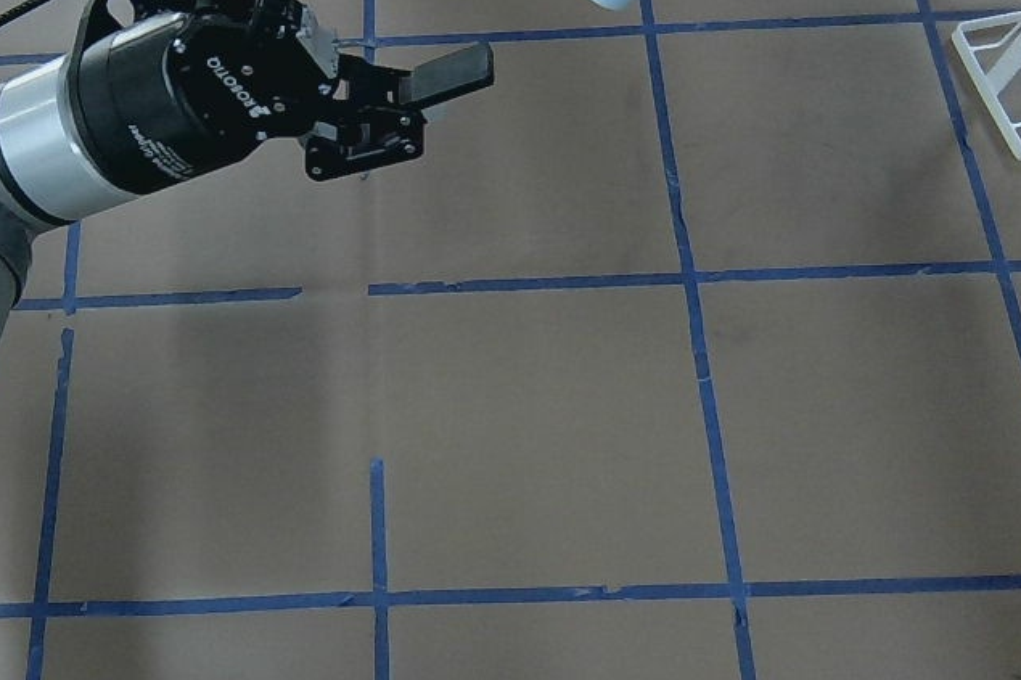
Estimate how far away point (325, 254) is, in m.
0.901
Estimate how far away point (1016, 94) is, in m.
0.916
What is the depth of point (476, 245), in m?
0.897
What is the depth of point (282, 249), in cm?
90.4
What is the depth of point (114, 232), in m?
0.915
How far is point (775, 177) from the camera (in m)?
0.906
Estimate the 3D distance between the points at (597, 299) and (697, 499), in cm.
16.8
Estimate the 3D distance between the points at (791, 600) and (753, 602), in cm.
2.6
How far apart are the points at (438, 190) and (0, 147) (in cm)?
46.1
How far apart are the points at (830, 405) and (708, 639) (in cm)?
19.8
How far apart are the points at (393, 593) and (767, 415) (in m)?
0.306
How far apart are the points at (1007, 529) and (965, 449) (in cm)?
6.0
